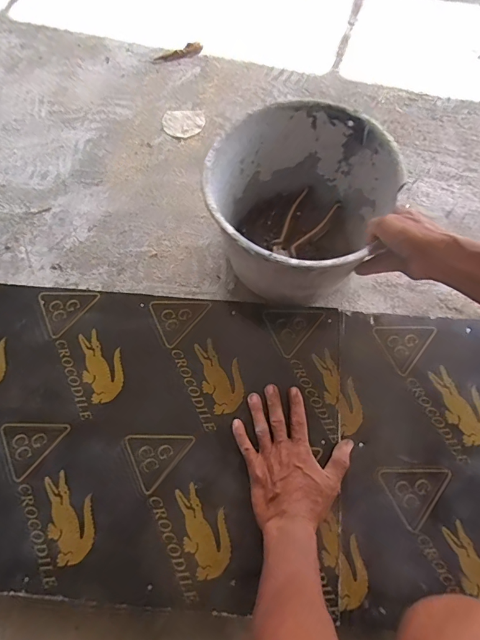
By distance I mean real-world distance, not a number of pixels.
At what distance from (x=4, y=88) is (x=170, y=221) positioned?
51.1 centimetres

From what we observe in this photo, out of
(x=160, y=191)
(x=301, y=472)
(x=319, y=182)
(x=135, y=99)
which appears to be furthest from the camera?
(x=135, y=99)

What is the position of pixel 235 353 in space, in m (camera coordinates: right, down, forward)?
(-0.007, 0.049, 0.586)

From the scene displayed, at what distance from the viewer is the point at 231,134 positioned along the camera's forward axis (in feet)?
1.899

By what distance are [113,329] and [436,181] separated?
0.657 metres

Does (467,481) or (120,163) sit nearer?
(467,481)

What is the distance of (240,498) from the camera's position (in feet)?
1.728

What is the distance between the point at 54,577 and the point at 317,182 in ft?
2.236

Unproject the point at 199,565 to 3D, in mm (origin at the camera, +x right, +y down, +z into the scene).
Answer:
(-49, 297, 490)

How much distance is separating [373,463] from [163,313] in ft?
1.182

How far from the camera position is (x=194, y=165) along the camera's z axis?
79.6 cm

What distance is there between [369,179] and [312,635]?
1.921ft

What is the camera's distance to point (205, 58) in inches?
35.46

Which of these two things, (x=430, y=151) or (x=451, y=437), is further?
(x=430, y=151)

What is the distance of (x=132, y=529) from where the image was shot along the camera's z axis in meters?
0.509

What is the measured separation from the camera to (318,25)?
103.7cm

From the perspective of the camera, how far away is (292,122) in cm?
61.5

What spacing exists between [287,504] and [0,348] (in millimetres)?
454

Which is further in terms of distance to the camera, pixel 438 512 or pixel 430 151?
pixel 430 151

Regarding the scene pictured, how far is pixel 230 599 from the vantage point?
478 millimetres

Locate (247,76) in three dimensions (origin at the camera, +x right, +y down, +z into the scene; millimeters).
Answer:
(17, -530, 883)

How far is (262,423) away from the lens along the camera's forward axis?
540mm

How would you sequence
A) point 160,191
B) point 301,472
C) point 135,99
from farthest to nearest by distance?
point 135,99 > point 160,191 > point 301,472
